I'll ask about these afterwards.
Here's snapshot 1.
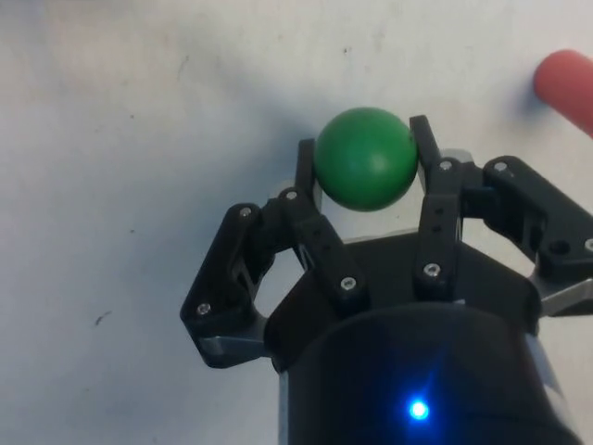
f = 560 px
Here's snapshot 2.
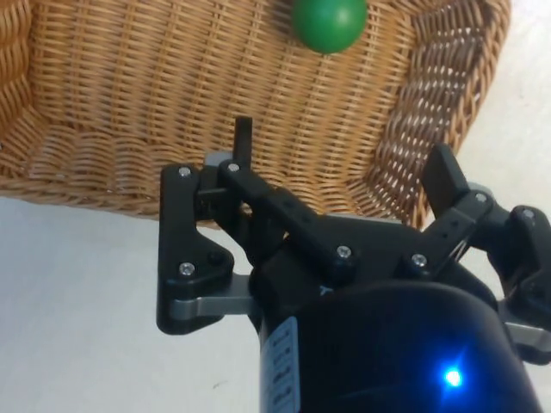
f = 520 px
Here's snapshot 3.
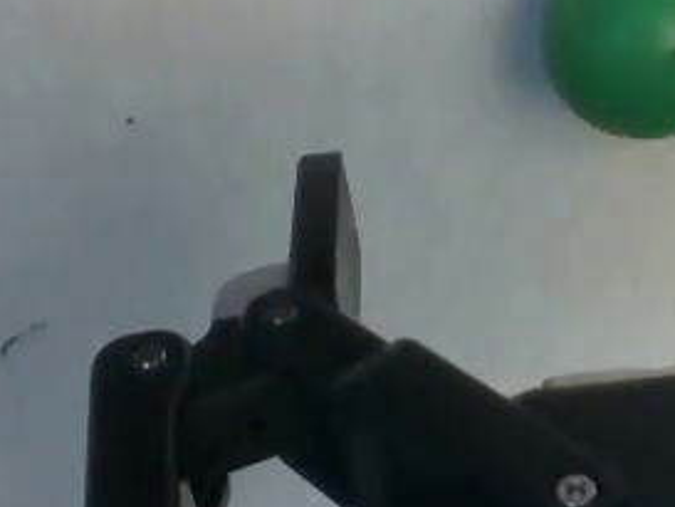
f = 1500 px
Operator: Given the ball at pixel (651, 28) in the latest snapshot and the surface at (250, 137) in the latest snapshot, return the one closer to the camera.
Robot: the ball at pixel (651, 28) in the latest snapshot
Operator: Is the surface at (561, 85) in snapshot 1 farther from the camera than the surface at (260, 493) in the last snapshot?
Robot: no
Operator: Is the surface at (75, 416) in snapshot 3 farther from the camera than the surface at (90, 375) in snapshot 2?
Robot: no
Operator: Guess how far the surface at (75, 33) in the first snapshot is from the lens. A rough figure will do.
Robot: 26 centimetres
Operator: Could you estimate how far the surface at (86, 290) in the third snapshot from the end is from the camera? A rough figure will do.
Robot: 35 centimetres
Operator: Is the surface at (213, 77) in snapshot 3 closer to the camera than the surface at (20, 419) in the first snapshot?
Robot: yes
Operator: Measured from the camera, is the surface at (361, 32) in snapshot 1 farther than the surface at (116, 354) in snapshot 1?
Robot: no
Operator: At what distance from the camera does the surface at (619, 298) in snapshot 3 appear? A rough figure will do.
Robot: 38 centimetres
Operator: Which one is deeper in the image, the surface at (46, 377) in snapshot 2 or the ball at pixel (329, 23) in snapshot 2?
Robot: the surface at (46, 377) in snapshot 2
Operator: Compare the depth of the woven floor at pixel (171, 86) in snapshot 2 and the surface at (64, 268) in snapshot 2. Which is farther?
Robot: the surface at (64, 268) in snapshot 2
